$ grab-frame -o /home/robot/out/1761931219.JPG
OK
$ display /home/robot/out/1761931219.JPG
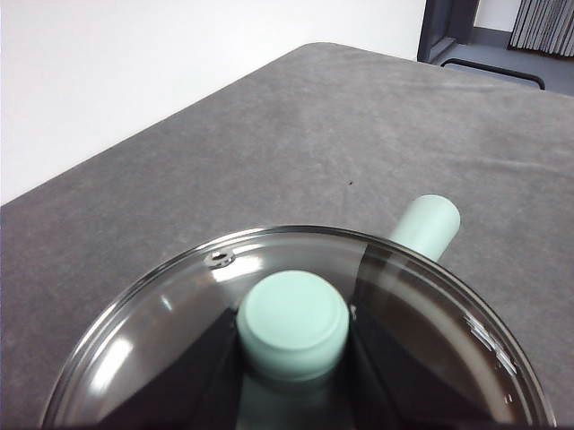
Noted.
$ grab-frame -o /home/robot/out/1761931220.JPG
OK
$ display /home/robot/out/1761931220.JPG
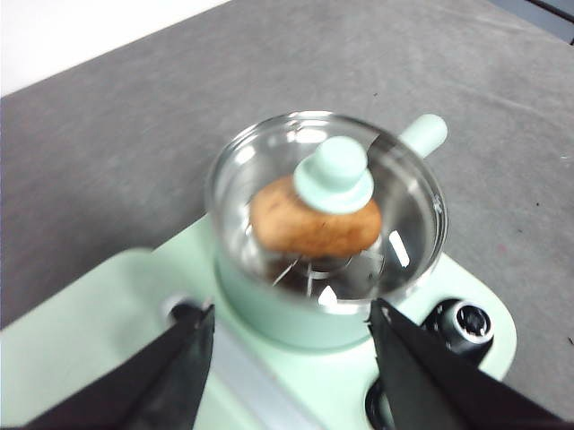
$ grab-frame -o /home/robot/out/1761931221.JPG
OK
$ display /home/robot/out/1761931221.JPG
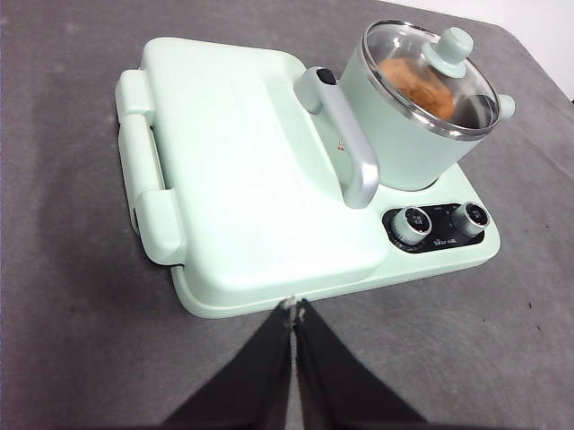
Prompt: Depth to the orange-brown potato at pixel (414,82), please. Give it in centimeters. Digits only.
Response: 40.3

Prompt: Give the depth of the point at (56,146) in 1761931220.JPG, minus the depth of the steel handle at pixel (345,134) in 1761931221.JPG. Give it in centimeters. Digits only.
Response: 11.0

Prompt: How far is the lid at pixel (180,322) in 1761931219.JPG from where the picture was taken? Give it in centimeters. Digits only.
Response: 16.8

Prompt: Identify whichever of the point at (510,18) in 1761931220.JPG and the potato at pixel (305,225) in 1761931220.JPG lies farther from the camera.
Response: point at (510,18) in 1761931220.JPG

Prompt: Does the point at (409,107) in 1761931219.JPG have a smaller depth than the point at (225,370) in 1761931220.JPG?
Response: No

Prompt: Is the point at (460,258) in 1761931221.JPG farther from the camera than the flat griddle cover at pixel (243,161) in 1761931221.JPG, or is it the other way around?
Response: point at (460,258) in 1761931221.JPG

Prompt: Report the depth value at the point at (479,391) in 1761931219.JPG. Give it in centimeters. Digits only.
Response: 14.8

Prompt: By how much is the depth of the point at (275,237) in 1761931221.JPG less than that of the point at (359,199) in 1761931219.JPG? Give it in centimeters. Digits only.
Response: 14.3

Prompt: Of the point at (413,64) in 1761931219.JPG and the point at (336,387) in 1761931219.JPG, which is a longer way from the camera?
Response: point at (413,64) in 1761931219.JPG

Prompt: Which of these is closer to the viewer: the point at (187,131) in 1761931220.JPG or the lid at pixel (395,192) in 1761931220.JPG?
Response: lid at pixel (395,192) in 1761931220.JPG

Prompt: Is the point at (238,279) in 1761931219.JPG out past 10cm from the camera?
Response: Yes

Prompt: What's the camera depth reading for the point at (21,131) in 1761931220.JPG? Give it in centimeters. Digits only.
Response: 45.3

